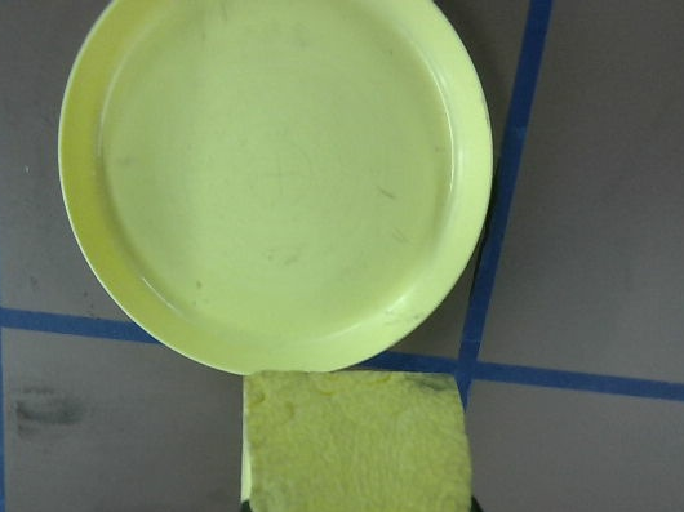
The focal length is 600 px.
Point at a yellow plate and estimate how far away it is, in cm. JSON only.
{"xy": [276, 160], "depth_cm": 27.0}
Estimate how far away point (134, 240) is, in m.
0.277
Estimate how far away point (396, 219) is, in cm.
27.9
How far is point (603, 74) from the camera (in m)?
0.266
